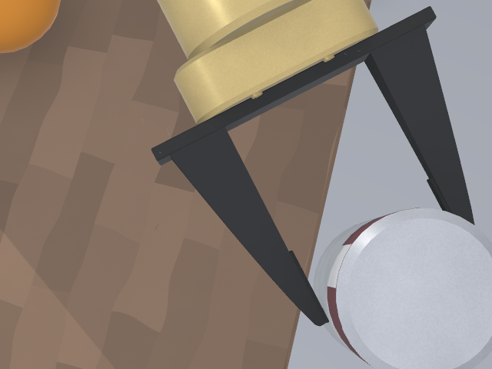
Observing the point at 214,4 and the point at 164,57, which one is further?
the point at 164,57

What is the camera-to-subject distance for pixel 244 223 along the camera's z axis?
0.477 meters

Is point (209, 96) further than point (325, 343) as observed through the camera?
No

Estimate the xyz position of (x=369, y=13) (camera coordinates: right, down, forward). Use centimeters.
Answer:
(5.3, -7.3, 48.3)

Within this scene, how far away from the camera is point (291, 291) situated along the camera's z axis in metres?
0.478

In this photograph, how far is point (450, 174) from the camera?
1.581 ft

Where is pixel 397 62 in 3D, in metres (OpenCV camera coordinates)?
(0.064, -0.052, 0.480)

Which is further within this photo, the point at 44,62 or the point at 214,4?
the point at 44,62

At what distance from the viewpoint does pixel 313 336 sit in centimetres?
134.3

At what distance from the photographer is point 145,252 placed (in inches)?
23.28

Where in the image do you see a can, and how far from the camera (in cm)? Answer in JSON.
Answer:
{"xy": [410, 290], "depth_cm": 42.2}

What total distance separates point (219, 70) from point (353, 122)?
3.288 ft

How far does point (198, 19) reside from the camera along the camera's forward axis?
46.5 centimetres

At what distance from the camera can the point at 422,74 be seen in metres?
0.481

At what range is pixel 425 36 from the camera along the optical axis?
0.481 meters

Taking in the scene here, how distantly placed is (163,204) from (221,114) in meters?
0.137

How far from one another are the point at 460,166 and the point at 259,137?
162 mm

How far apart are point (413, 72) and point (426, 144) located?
0.031 m
